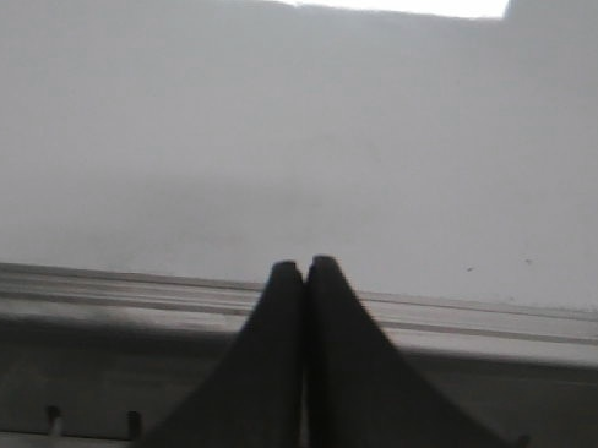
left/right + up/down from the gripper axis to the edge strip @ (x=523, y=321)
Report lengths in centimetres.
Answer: right 7.6 cm, then down 6.1 cm
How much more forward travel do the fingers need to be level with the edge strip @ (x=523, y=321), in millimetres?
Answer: 75 mm
